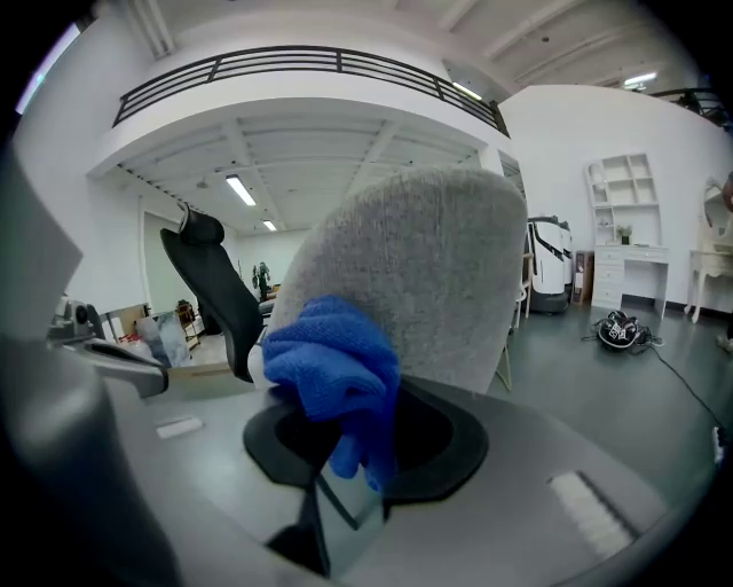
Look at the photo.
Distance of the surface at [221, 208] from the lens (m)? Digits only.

3.14

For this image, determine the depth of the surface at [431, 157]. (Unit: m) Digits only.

2.61

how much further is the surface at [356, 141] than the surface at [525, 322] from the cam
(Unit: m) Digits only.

0.72

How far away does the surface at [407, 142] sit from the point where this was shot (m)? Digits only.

2.17

